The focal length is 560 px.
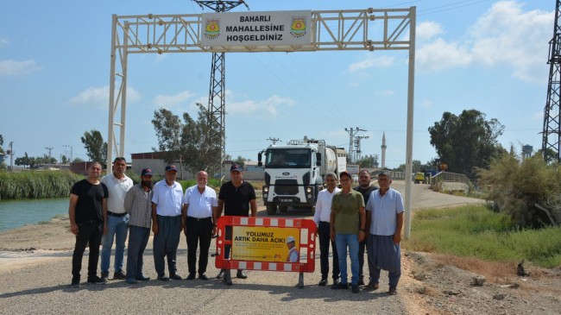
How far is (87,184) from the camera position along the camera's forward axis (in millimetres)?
8805

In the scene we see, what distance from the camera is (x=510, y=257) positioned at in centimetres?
1487

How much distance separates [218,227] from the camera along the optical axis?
9.43 m

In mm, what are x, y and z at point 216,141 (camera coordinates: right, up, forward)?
(-6564, 1674, 57469)

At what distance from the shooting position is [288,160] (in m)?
24.1

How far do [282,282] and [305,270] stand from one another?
2.02ft

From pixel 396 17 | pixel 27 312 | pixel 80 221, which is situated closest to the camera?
pixel 27 312

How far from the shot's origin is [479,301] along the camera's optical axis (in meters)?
9.16

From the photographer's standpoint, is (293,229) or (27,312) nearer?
(27,312)

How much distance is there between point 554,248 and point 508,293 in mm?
6203

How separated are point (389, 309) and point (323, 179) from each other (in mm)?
18365

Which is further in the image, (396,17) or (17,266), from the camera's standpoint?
(396,17)

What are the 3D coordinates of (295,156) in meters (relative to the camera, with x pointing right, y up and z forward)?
(0.65, 0.04, 24.09)

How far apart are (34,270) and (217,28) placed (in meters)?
8.51

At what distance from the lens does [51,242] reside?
17172 mm

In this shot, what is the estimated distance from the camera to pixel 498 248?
51.3 ft

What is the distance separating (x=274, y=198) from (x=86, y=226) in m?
15.6

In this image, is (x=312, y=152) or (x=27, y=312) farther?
(x=312, y=152)

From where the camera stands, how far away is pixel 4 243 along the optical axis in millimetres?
17406

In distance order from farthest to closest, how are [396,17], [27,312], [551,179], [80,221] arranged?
1. [551,179]
2. [396,17]
3. [80,221]
4. [27,312]

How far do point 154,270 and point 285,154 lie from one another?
14.0 metres

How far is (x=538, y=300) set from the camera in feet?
32.8

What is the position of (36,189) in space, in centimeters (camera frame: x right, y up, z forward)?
(-1938, -254, 4475)
